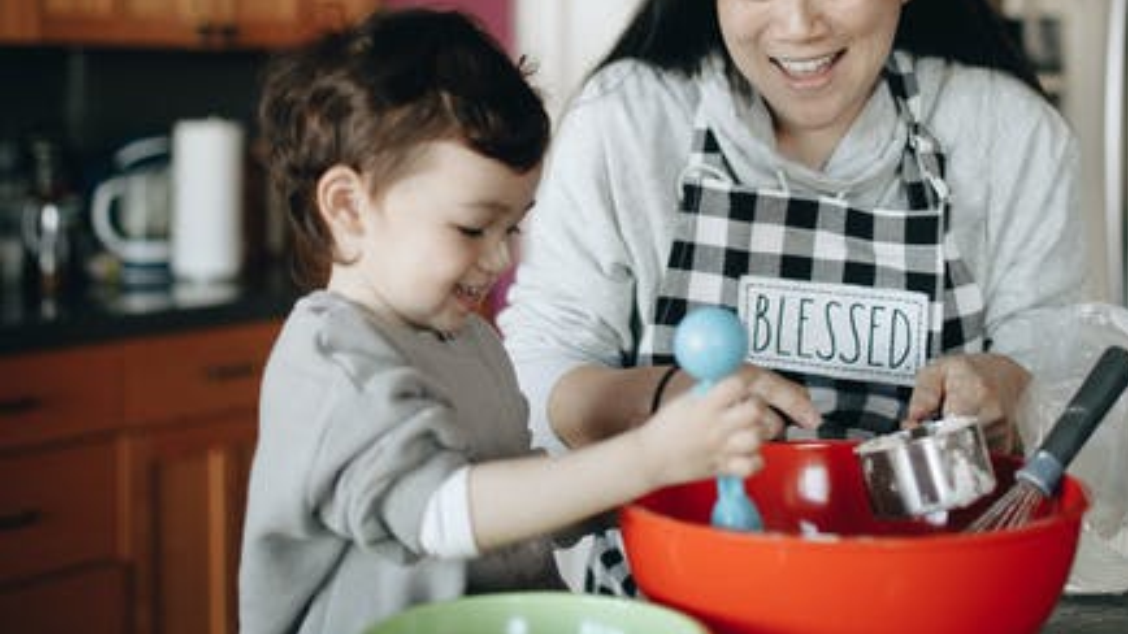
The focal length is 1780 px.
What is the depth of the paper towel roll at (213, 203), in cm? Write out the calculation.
Edges: (208, 118), (206, 288)
Real size ≈ 33.7 cm
Apparent size = √((208 − 206)² + (288 − 118)²) = 170 px
Depth = focal length × real size / apparent size = 1780 × 33.7 / 170 = 352.9 cm
